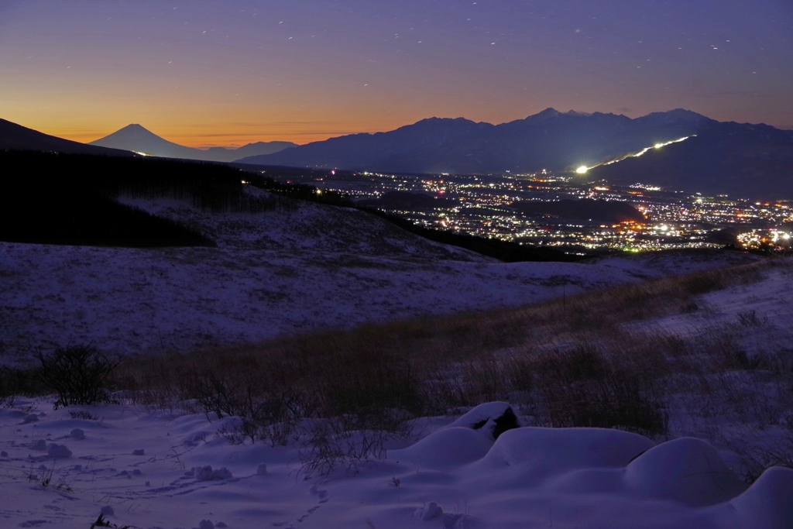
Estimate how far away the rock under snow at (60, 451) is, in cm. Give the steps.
Edge pixels: (46, 448), (72, 454)
Physical size ≈ 25.4 cm
Size in the image = sqrt((72 - 46)^2 + (454 - 448)^2) = 27 px
Focal length ≈ 540 px
Depth = focal length * physical size / size in the image = 540 * 25.4 / 27 = 508.0 cm
